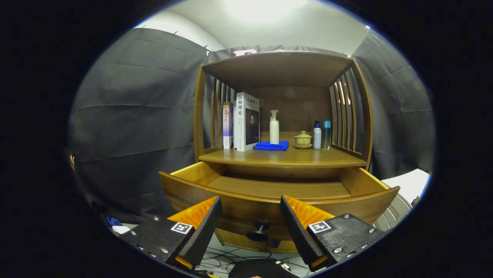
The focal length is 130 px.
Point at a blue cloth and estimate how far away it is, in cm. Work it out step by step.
Location: (264, 145)
Edges: (255, 145), (288, 145)
Size in pixels = 288 - 255 = 33 px
Physical size ~ 13.9 cm
Distance from the camera = focal length * physical size / size in pixels = 130 * 13.9 / 33 = 54.8 cm
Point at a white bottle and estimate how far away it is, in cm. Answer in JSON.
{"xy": [274, 122], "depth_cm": 55.5}
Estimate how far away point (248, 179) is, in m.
0.462
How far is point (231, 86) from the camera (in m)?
0.603
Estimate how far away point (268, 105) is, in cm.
65.9
